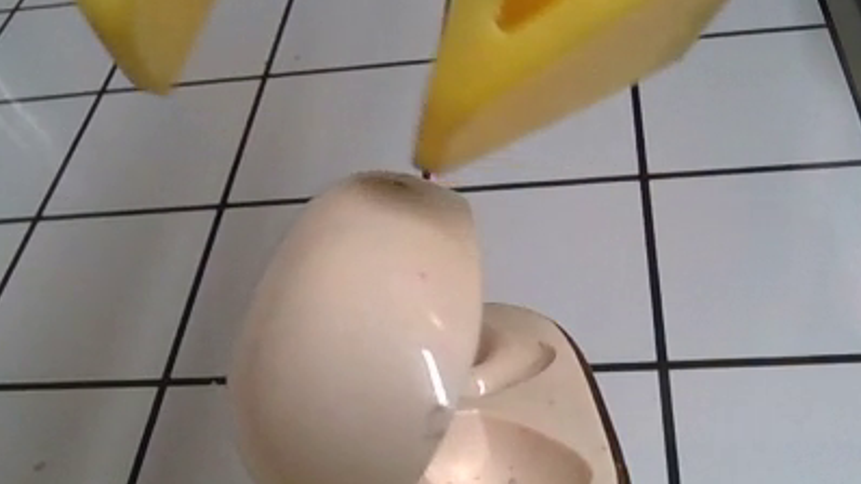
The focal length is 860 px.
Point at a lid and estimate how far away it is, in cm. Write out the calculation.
Location: (353, 359)
Edges: (248, 317), (457, 399)
Size in the image = √((457 − 248)² + (399 − 317)²) = 225 px
Actual size ≈ 1.7 cm
Distance from the camera = focal length × actual size / size in the image = 860 × 1.7 / 225 = 6.5 cm
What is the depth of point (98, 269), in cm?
39.9
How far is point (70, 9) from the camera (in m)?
0.559
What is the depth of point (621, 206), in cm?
37.3
